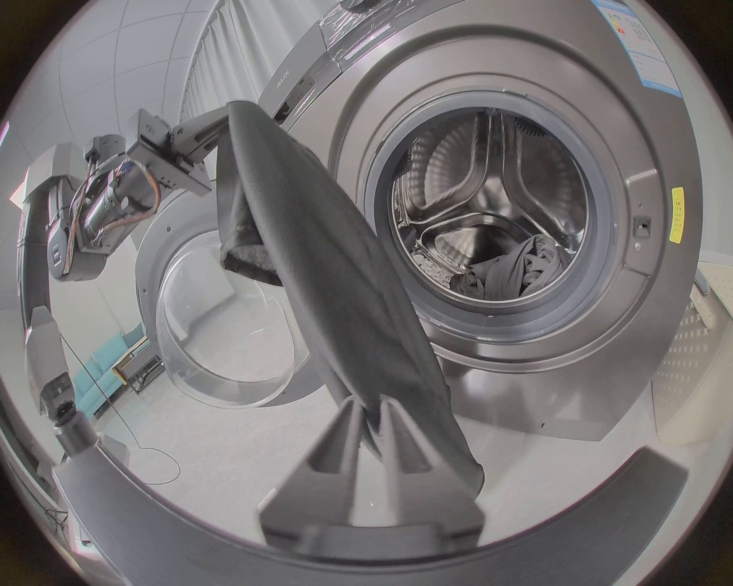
From the viewpoint of this photo, point (386,204) is 30.5 centimetres away.
From the viewpoint of this photo, point (394,134) is 19.6 centimetres away.
From the viewpoint of this photo, point (450,295) is 36.2 centimetres away.
From the viewpoint of this photo, point (529,350) is 23.6 centimetres away.
From the viewpoint of this photo, point (199,408) is 76.0 centimetres away.
From the viewpoint of this photo, point (474,201) is 42.4 centimetres away.
distance from point (386,204) to point (529,350) is roughly 31.7 centimetres
